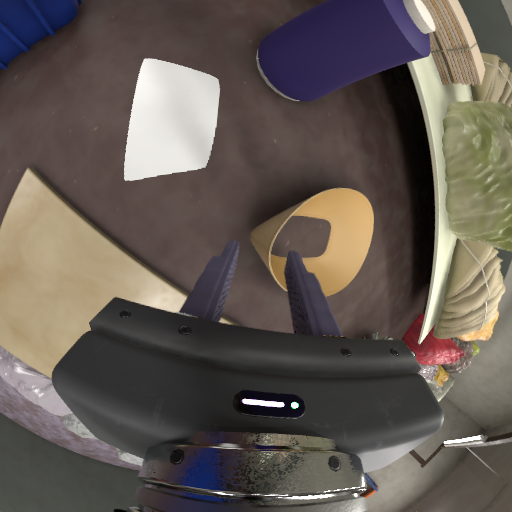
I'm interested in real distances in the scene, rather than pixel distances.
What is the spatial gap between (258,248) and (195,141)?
0.504 feet

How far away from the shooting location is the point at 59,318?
8.27 inches

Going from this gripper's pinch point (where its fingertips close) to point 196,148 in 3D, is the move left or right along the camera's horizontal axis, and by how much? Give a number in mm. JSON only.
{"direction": "left", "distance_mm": 77}

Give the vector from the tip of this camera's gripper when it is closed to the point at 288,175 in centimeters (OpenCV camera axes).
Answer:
(4.0, -11.6, 8.6)

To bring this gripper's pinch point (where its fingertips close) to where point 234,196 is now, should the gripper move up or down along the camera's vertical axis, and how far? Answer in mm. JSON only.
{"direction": "up", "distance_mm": 78}

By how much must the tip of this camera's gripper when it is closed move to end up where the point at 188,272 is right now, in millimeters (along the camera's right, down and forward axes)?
(-98, 21, 78)

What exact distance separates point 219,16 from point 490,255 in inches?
28.32

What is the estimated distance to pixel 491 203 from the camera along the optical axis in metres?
0.196

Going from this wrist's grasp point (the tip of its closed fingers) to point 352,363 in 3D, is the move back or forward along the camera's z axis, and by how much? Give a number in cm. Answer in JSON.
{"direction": "back", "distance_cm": 14.3}

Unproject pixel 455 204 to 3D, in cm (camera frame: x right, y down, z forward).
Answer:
(35.9, -9.3, 26.8)

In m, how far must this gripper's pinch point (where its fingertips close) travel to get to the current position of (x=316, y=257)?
0.191

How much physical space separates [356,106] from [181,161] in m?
0.313

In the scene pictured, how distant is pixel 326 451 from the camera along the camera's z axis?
31 mm

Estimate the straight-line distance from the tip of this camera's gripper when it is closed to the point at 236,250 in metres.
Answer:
0.036

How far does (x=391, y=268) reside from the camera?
1.678 feet

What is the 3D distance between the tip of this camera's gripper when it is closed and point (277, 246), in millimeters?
126

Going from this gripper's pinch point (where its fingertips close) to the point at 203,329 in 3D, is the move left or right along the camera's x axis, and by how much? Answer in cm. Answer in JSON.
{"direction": "left", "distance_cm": 2.4}

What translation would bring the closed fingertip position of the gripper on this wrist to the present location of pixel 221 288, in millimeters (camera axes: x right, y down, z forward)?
(-25, 17, -87)

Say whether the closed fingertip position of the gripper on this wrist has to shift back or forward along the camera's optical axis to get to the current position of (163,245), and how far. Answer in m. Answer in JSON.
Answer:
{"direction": "forward", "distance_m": 0.050}

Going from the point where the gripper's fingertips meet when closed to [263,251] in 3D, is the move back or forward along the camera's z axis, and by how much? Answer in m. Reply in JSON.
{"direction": "forward", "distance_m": 0.049}
